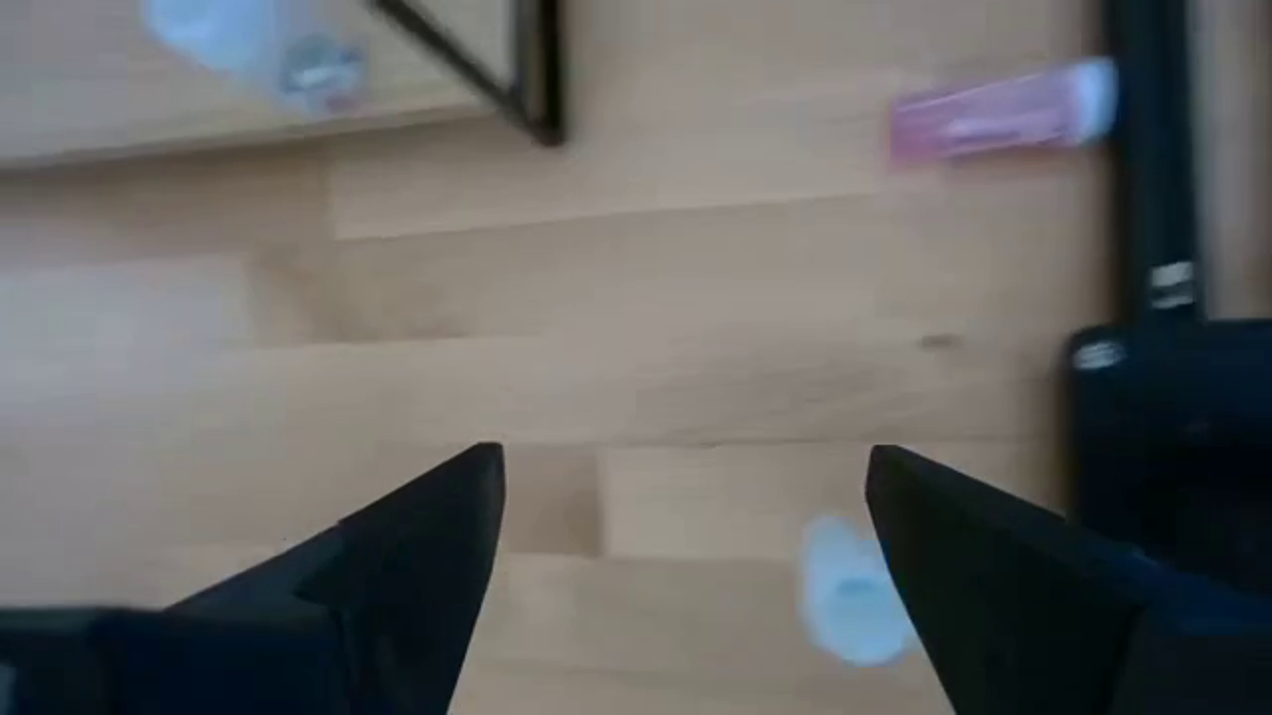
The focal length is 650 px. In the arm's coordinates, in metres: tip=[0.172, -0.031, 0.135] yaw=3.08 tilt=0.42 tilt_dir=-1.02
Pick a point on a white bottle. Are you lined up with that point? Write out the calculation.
White bottle: at (275, 42)
Where the gripper would land: (758, 394)
Error right in the picture ≈ -0.145 m
Error up in the picture ≈ 0.114 m
Picture right, in the arm's axes = (cos(yaw), sin(yaw)) = (cos(3.08), sin(3.08)) = (-0.998, 0.062)
Picture up, in the arm's axes = (-sin(yaw), cos(yaw)) = (-0.062, -0.998)
Move = error right * picture right + error up * picture up = -0.145 * (-0.998, 0.062) + 0.114 * (-0.062, -0.998) = (0.138, -0.123) m
Target = tip + move = (0.172, -0.031) + (0.138, -0.123) = (0.310, -0.154) m
Length of the move = sqrt(0.138^2 + (-0.123)^2) = 0.185 m
Lined up (within 0.02 m)? 0.185 >= 0.02, so no
